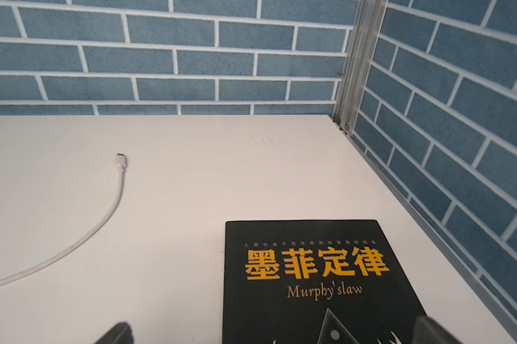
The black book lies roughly 13.5cm from the fingertips.
